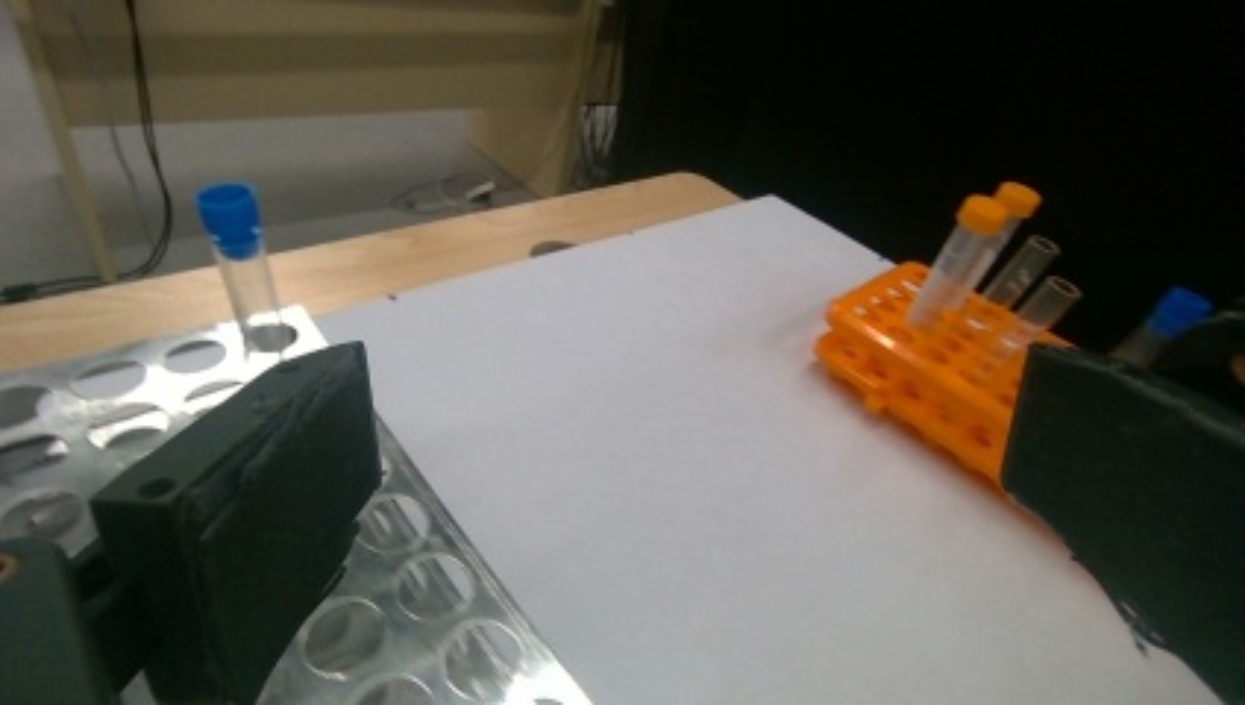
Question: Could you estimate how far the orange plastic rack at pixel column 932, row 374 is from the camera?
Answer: 34.6cm

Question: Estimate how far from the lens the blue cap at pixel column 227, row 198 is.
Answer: 19.3cm

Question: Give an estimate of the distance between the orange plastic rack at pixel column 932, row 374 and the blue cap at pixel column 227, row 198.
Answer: 33.3cm

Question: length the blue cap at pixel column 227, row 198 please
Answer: 2.3cm

